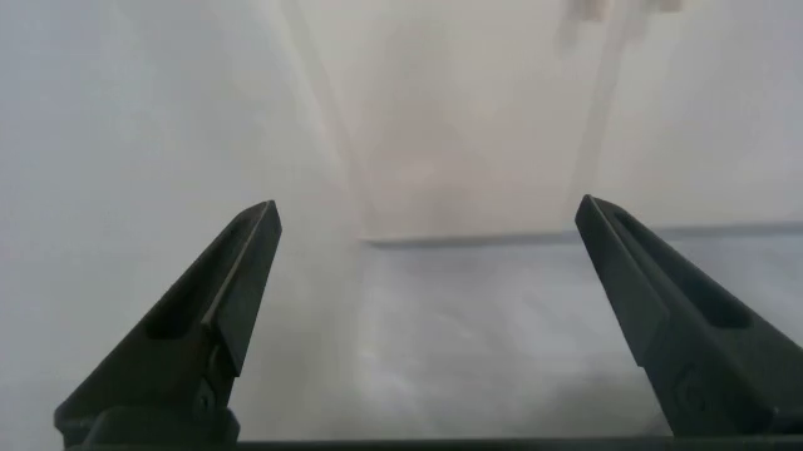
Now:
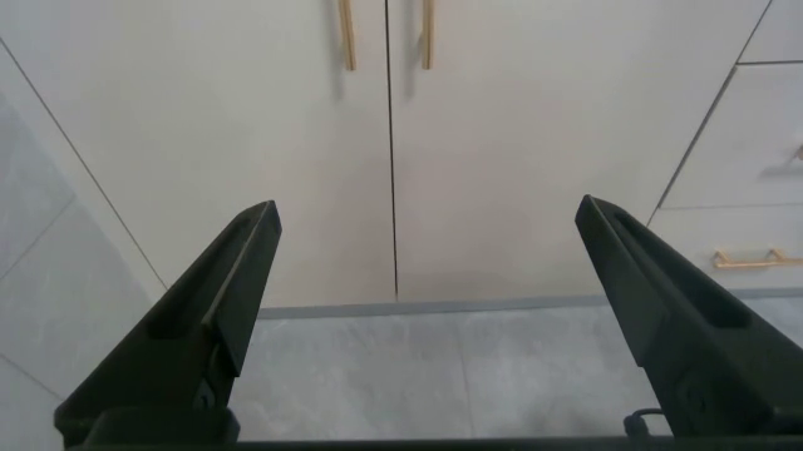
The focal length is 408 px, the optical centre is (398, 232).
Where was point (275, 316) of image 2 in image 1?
[449, 249]
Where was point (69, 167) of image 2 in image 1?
[329, 130]
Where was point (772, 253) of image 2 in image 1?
out of view
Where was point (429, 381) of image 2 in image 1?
[596, 305]
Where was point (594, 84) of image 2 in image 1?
out of view
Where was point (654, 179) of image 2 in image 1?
out of view
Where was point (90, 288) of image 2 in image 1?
[337, 226]
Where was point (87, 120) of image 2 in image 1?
[353, 92]
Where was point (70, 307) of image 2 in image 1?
[331, 240]
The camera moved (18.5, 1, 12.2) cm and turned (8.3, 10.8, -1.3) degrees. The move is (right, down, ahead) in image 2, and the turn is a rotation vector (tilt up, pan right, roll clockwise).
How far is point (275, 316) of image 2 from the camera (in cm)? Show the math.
In image 1: (449, 249)
Lens distortion: small
With the camera's turn undone = (449, 249) rotated by (-8.3, -10.8, 1.3) degrees = (371, 309)
Parallax in x = 371 − 275 = 96 px
Pixels from centre = 371 − 398 = -27 px
Depth = (focal length × move right − pixels from centre × move ahead) ÷ parallax = (408 × 18.5 − (-27) × 12.2) ÷ 96 = (7548 − (-329.4)) ÷ 96 = 7877.4 ÷ 96 = 82.1 cm
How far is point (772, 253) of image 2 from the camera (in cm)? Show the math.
In image 1: out of view, so can't triangulate
Estimated depth ≈ 72.0 cm
